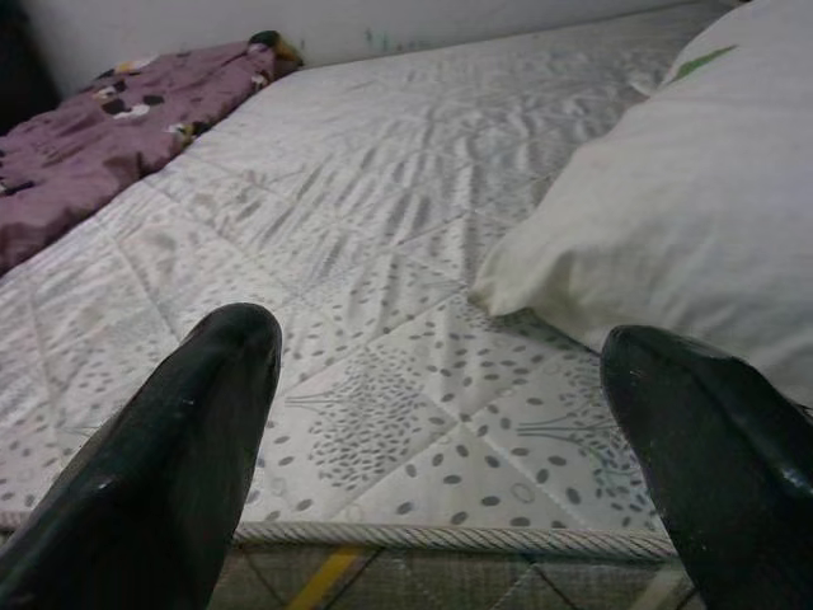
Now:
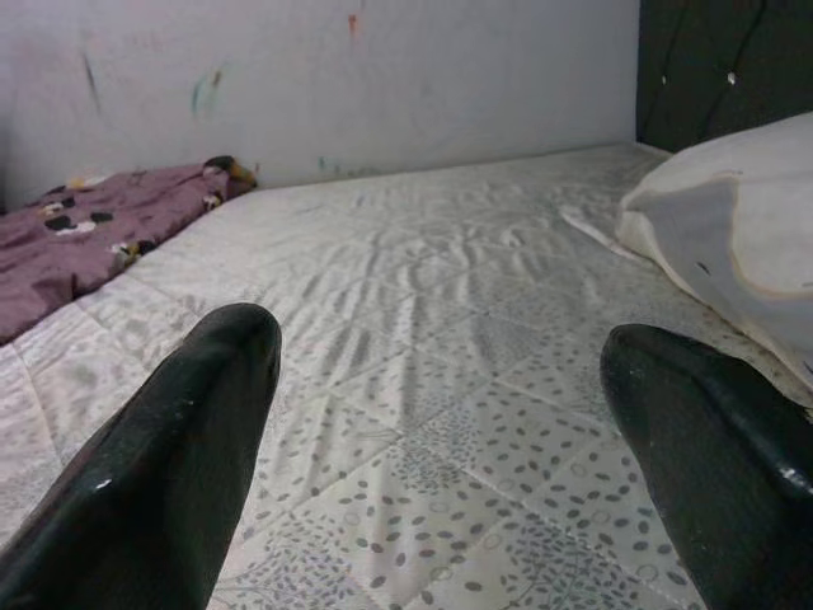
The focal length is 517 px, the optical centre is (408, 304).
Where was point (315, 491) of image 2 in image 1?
[386, 330]
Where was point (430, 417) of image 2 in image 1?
[490, 271]
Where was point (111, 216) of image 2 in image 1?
[162, 99]
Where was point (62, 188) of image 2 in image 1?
[112, 72]
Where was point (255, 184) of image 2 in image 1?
[302, 63]
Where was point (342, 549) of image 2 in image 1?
[414, 374]
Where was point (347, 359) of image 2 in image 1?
[408, 221]
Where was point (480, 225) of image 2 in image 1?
[540, 95]
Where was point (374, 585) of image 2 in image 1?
[444, 399]
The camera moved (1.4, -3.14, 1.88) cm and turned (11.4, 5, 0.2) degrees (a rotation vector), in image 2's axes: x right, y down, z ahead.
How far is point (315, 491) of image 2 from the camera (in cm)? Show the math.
Same point in image 1: (386, 330)
Lens distortion: small
With the camera's turn undone = (386, 330) rotated by (-11.4, -5, -0.2) degrees = (339, 436)
Shift in y = 436 - 491 = -55 px
Pixels from centre = 436 - 304 = 132 px
Depth = (focal length · move down - pixels from centre · move ahead) / shift = (517 · (-3.14) - 132 · 1.88) / (-55) = (-1623.38 - 248.16) / (-55) = -1871.54 / (-55) = 34.0 cm
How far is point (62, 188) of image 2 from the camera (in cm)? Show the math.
Same point in image 1: (112, 72)
Lens distortion: small
With the camera's turn undone = (112, 72) rotated by (-11.4, -5, -0.2) degrees = (71, 179)
Shift in x = 71 - 62 = 9 px, too small to triangulate
Depth by eye ≈ 141.1 cm
